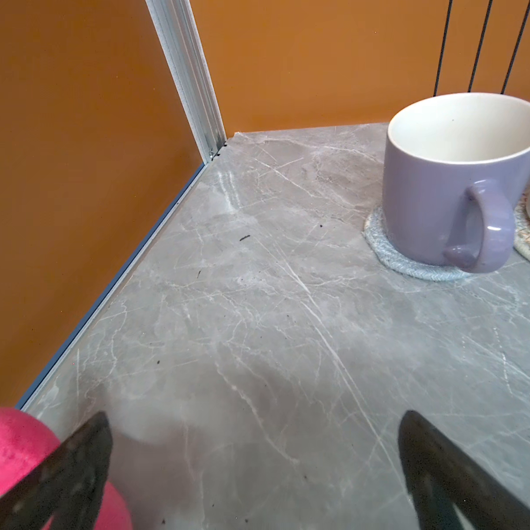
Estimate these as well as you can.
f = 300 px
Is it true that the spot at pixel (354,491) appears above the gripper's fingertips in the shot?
no
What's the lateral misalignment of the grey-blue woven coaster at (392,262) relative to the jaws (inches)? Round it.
4 right
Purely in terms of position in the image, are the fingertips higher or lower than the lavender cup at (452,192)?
lower
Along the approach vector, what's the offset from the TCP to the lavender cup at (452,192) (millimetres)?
110
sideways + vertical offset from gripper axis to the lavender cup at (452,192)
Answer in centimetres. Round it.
12 right / 4 up
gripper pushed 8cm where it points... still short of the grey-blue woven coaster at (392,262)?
yes
